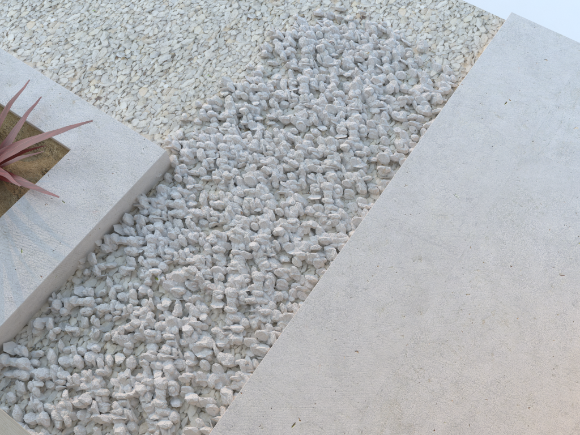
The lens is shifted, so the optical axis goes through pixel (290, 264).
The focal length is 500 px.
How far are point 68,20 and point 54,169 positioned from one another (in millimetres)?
978

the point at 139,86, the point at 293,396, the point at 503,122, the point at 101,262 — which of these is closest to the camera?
the point at 293,396

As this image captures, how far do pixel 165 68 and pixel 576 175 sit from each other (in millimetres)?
1913

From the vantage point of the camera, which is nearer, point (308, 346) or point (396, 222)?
point (308, 346)

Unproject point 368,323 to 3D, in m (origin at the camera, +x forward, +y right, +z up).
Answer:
(1.86, 0.29, -0.22)

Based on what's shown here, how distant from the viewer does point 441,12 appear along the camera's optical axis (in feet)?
8.33

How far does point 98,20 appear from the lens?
2.52m

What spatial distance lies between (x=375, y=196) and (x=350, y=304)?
0.52m

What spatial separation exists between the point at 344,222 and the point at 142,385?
999 millimetres

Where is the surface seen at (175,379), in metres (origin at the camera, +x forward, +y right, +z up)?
(1.82, -0.42, -0.42)

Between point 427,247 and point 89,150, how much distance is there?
144 cm

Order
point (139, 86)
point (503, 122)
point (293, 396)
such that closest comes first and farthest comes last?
point (293, 396) → point (503, 122) → point (139, 86)

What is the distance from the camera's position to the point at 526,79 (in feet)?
7.56

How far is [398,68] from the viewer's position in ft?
7.77

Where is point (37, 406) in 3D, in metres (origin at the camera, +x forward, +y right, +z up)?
(1.77, -0.89, -0.50)

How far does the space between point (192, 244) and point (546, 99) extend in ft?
5.61

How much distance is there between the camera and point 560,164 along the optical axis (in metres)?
2.12

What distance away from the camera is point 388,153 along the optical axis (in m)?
2.16

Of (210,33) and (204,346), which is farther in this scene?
(210,33)

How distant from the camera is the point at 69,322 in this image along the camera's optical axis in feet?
6.28

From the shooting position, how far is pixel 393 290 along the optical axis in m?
1.91

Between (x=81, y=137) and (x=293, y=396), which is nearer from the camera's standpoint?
(x=293, y=396)

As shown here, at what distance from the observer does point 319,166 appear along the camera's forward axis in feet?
7.03
